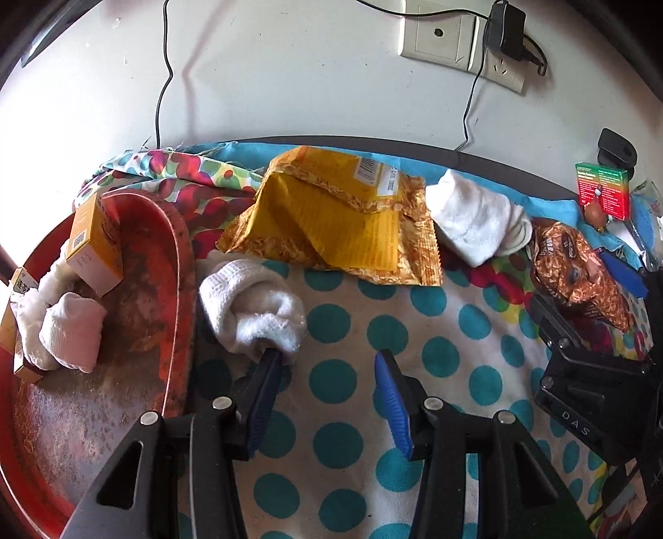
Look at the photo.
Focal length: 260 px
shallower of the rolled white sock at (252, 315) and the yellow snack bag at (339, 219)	the rolled white sock
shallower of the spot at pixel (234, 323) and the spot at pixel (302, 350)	the spot at pixel (234, 323)
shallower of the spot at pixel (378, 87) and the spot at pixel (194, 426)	the spot at pixel (194, 426)
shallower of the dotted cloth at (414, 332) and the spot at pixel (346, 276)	the dotted cloth at (414, 332)
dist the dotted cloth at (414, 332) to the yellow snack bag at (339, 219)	82 mm
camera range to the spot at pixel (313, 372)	128 mm
